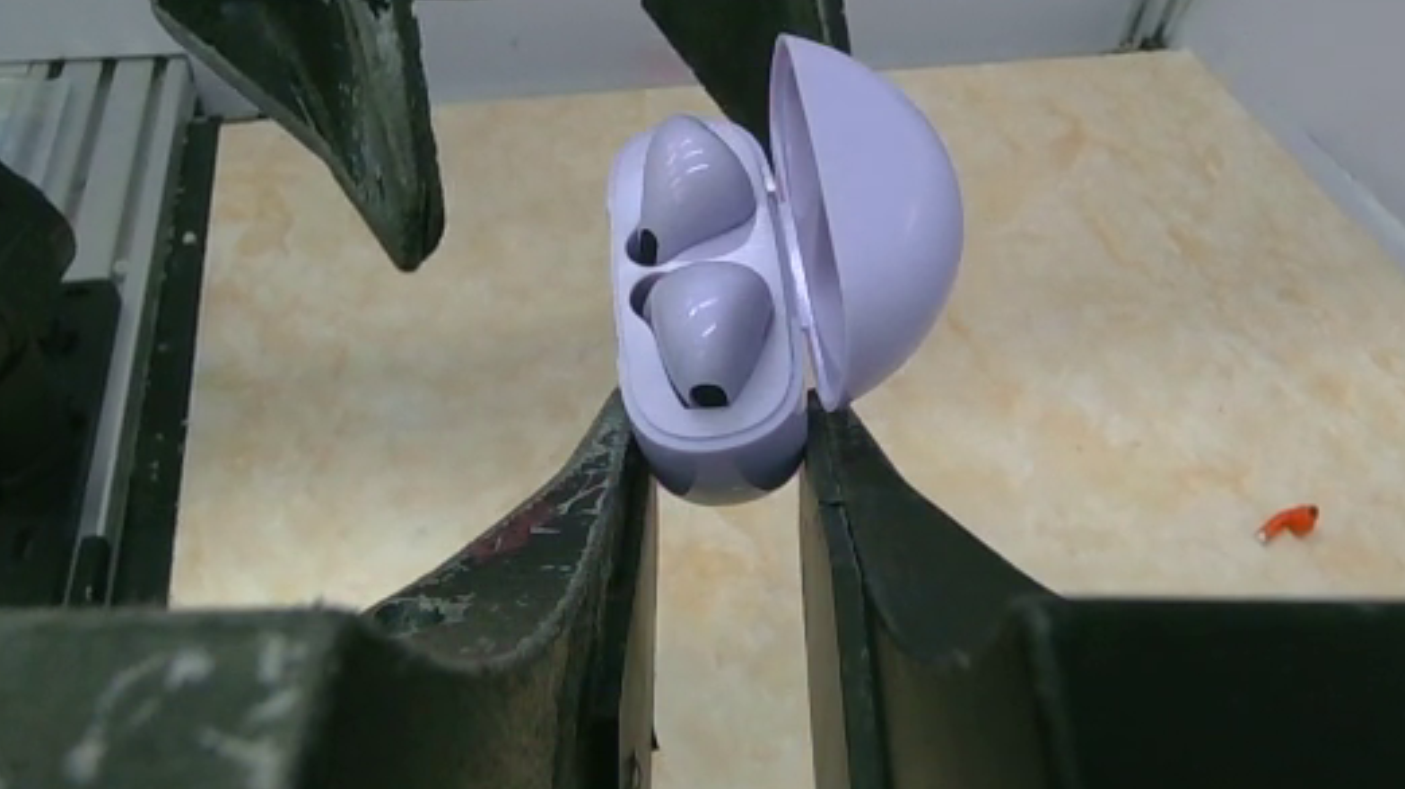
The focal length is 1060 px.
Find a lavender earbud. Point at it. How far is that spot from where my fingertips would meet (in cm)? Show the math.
Where the fingertips would meet: at (748, 413), depth ~ 14.9 cm
Lavender earbud: at (701, 195), depth ~ 12.2 cm
Forward = object depth - fingertip depth = 12.2 - 14.9 = -2.7 cm
Right of the fingertips ~ -0.5 cm
Down from the fingertips ~ -2.9 cm
Straight-line distance = sqrt(forward**2 + right**2 + down**2) = sqrt((-2.7)**2 + (-0.5)**2 + (-2.9)**2) = 4.0 cm
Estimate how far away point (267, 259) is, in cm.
56.9
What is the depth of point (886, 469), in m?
0.112
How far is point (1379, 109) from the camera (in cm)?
70.4
